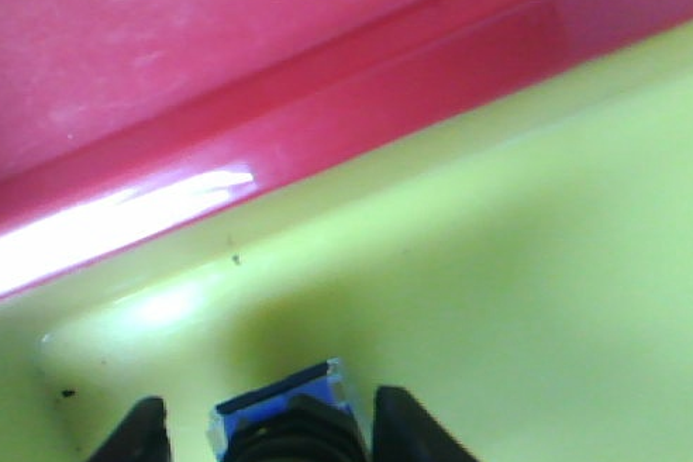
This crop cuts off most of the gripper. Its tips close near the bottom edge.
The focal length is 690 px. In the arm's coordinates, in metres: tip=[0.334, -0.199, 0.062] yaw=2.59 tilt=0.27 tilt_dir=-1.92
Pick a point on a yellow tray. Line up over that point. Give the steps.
Yellow tray: at (513, 264)
Where the gripper would land: (283, 448)
Offset right in the picture ≈ 0.050 m
Offset up in the picture ≈ 0.025 m
Picture right, in the arm's axes = (cos(yaw), sin(yaw)) = (cos(2.59), sin(2.59)) = (-0.852, 0.524)
Picture up, in the arm's axes = (-sin(yaw), cos(yaw)) = (-0.524, -0.852)
Move = offset right × picture right + offset up × picture up = 0.050 × (-0.852, 0.524) + 0.025 × (-0.524, -0.852) = (-0.056, 0.005) m
Goal = tip + move = (0.334, -0.199) + (-0.056, 0.005) = (0.278, -0.194) m
Length of the move = √((-0.056)² + 0.005²) = 0.056 m
Lined up before moving (within 0.02 m)? 0.056 ≥ 0.02, so no
